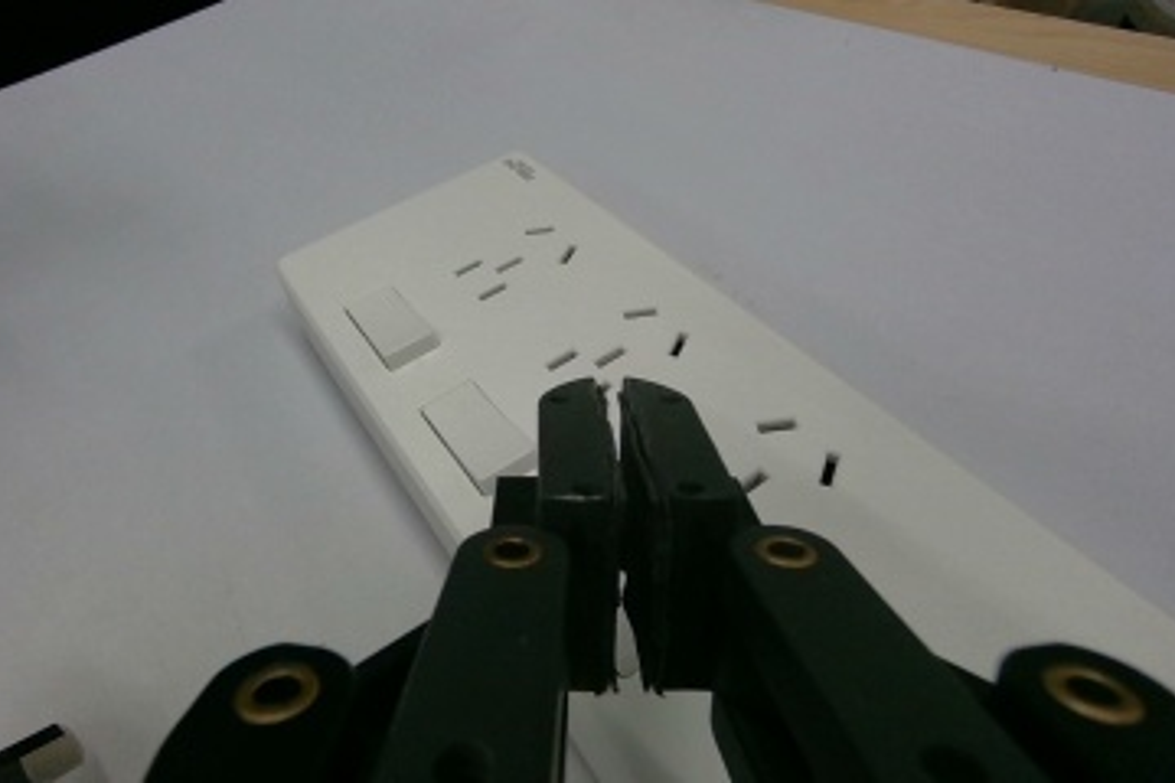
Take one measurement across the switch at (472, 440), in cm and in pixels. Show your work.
Real size ≈ 1.3 cm
Endpoints: (455, 454), (505, 417)
Size in the image = √((505 − 455)² + (454 − 417)²) = 62 px
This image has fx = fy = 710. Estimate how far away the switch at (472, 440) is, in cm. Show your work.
Distance = focal length × real size / size in the image = 710 × 1.3 / 62 = 14.9 cm
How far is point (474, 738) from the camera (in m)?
0.048
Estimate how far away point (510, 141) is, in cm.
27.6
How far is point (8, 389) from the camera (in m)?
0.214
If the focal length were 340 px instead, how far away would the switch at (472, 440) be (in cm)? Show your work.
Distance = focal length × real size / size in the image = 340 × 1.3 / 62 = 7.1 cm
